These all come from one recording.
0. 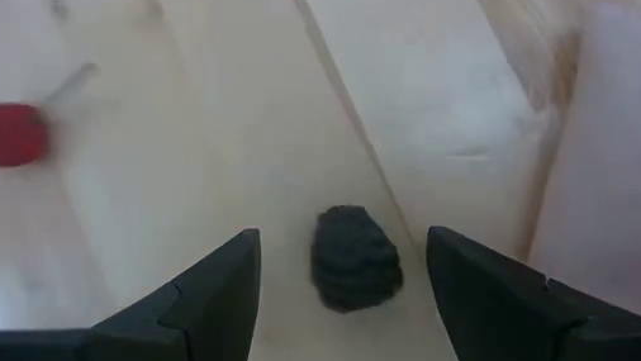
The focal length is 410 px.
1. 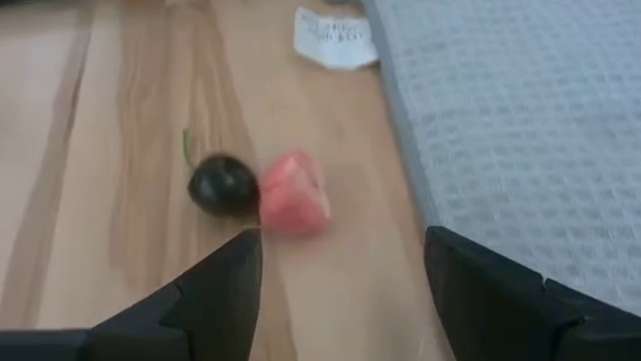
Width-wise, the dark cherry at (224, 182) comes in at 25 mm.
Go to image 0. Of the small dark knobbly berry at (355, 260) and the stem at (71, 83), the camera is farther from the stem.
